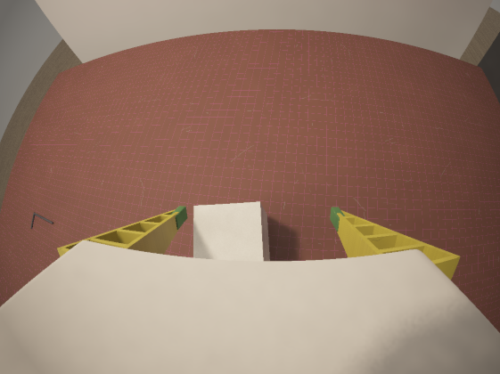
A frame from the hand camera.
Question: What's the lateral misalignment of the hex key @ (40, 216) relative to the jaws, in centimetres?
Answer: left by 35.5

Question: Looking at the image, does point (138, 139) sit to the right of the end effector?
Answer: no

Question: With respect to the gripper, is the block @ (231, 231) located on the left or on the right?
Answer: left

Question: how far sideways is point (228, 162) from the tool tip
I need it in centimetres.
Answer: left by 3.3

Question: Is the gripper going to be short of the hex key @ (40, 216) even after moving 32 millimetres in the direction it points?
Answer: yes

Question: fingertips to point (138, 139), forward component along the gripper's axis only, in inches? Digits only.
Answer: 4.1

